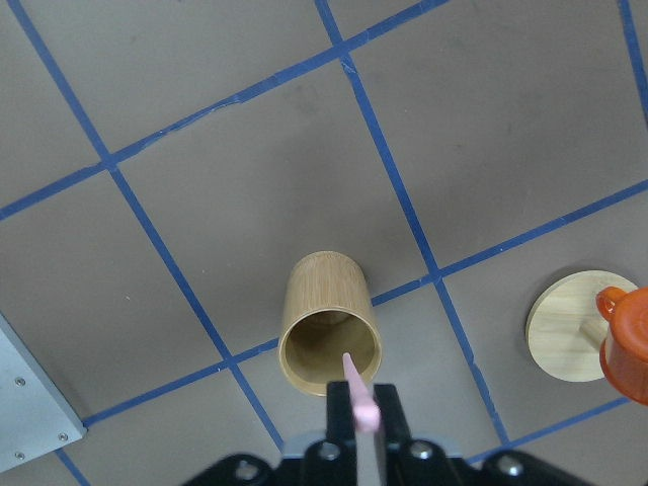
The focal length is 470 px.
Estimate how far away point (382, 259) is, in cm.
47.2
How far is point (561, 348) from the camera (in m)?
0.491
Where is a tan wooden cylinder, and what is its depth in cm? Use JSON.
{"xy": [329, 321], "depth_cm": 45.9}
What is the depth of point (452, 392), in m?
0.521
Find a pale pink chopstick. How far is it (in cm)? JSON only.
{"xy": [366, 409], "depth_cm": 14.5}
